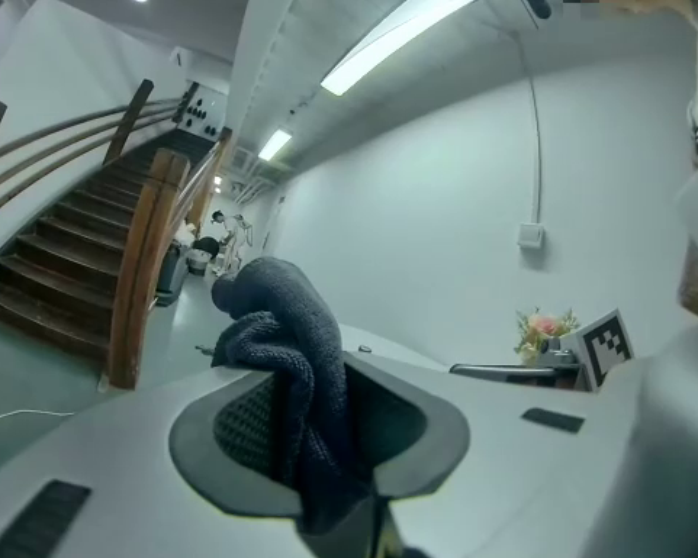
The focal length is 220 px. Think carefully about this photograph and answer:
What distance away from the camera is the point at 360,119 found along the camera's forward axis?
1.971m

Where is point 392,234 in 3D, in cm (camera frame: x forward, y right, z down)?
(136.2, 27.7, -27.8)

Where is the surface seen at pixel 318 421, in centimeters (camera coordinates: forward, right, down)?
(10.4, -1.4, 7.3)

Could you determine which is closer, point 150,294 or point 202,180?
point 150,294

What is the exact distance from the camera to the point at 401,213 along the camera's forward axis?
1.330 m

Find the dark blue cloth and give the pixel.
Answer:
(286, 342)

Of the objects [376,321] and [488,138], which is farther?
[376,321]

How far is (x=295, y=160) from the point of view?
3.333 m

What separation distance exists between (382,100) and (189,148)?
3544mm

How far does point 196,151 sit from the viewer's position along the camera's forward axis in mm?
3001

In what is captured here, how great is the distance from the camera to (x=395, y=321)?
1216 millimetres

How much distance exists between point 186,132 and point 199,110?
2.074m

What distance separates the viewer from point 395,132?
149.7 cm

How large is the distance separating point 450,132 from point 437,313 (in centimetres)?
103.6

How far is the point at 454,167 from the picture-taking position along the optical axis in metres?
1.062

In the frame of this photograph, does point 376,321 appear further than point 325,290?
No

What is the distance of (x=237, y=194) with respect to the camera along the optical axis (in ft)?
15.843

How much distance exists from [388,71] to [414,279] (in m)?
1.642
